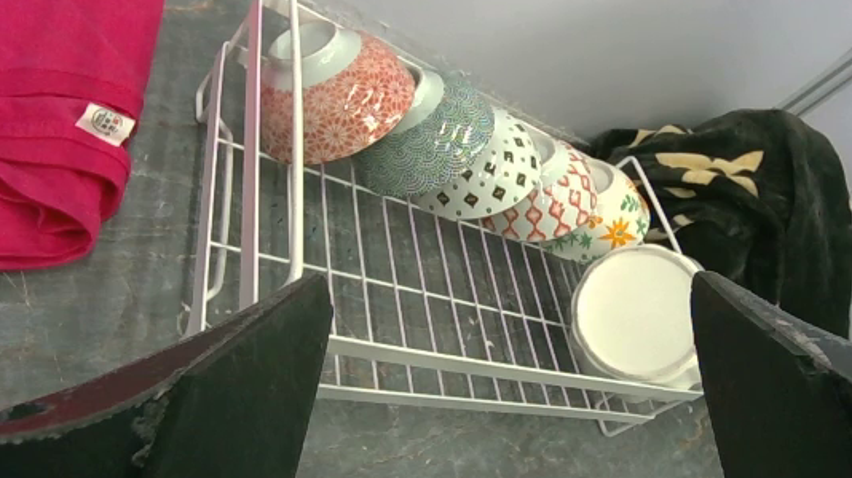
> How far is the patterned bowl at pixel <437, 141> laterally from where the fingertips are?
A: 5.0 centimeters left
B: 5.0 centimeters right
A: 5.0 centimeters left
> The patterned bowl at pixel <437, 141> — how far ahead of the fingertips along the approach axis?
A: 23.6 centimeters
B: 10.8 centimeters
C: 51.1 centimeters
A: 23.6 centimeters
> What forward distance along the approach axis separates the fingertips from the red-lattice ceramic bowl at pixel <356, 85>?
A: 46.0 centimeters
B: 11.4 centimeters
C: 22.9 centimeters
C: 22.9 centimeters
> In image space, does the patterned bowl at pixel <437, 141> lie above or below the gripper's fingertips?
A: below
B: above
B: above
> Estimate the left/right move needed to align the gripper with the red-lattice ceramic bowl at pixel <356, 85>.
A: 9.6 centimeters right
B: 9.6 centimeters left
B: 9.6 centimeters left
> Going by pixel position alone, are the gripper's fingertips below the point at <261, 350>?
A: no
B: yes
A: no
